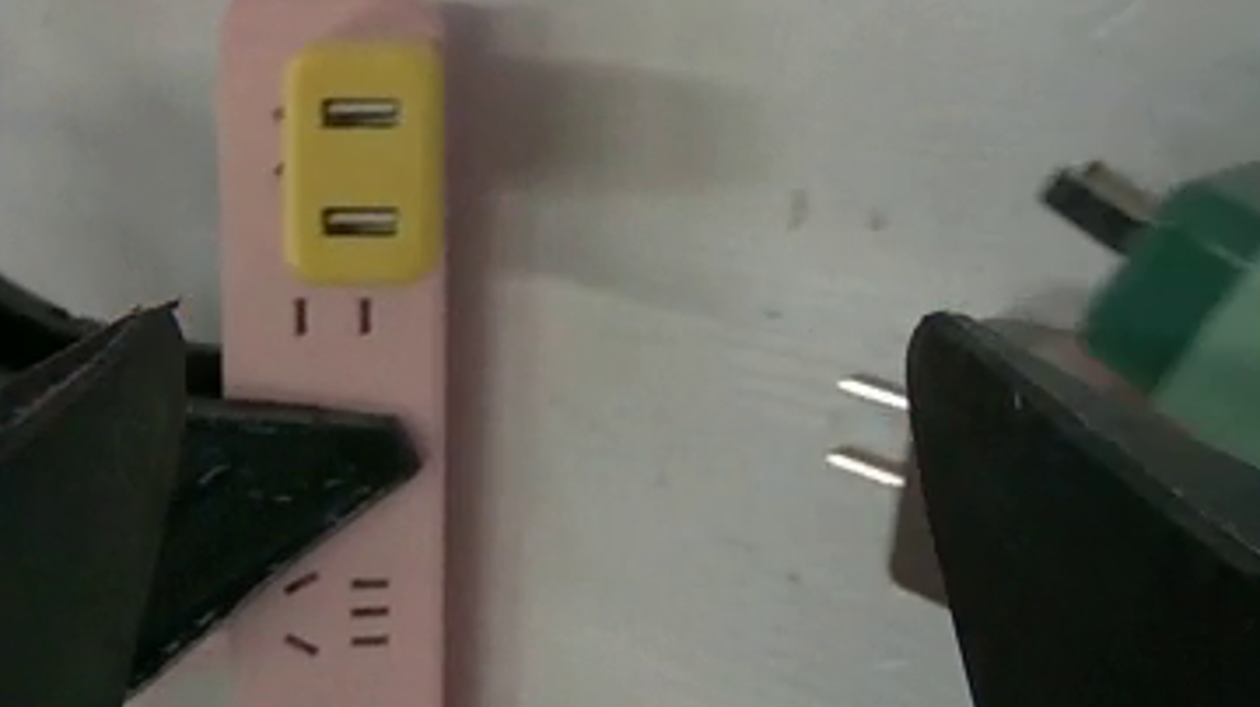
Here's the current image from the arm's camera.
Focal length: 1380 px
Input: Relative to the yellow USB plug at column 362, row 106, is steering to the right a move away from or toward it?
Output: away from
Input: If this photo were printed as a transparency, would the yellow USB plug appear on the right or left when viewed face-up?
Output: left
